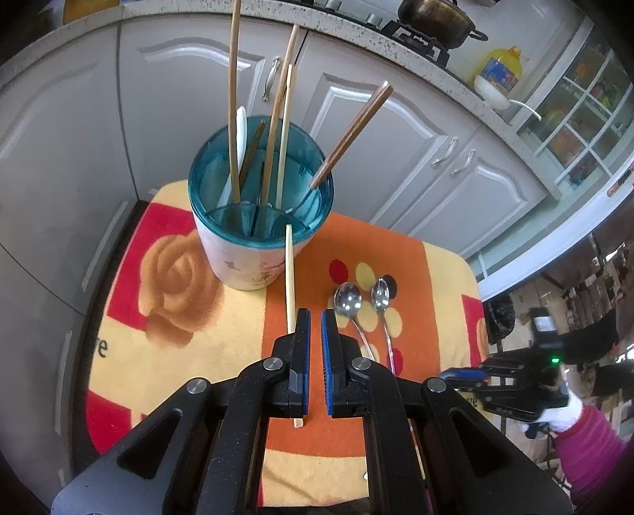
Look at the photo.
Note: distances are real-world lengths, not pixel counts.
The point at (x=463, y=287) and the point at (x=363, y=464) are 35.4cm apart.
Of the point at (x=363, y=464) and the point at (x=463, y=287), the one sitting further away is the point at (x=463, y=287).
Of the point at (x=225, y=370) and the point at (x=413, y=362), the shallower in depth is the point at (x=225, y=370).
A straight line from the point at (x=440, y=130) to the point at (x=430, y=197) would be 23.0cm long.
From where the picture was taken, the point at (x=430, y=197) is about 65.6cm away.
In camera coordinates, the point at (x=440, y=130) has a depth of 46.5cm.
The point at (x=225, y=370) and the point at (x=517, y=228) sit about 107.9cm from each other.
